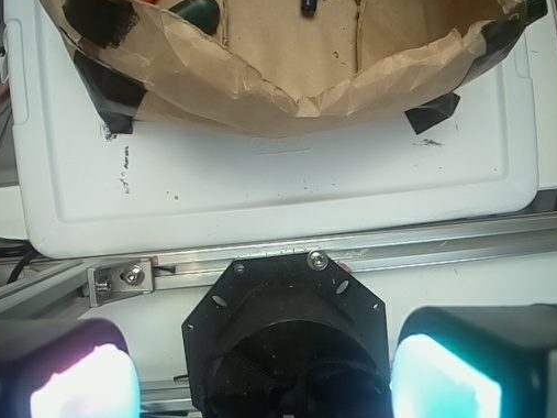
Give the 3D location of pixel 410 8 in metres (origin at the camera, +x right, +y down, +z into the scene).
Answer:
(0.094, -0.142, 0.257)

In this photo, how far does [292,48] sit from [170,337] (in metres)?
0.241

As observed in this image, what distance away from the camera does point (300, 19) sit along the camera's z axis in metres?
0.264

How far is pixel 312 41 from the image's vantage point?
26.4 cm

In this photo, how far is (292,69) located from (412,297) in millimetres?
204

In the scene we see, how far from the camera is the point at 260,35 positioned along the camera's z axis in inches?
10.29

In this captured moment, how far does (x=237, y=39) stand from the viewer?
26.0 centimetres

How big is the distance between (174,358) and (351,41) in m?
0.279

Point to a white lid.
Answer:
(280,182)

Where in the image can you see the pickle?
(195, 9)

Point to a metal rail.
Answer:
(412,244)

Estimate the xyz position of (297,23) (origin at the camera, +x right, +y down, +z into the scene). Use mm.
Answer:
(14, -135, 264)

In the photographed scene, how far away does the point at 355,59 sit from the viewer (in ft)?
0.868

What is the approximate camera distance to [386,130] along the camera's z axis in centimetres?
30.0

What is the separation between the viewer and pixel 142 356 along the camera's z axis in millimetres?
281

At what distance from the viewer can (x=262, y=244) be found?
290 millimetres
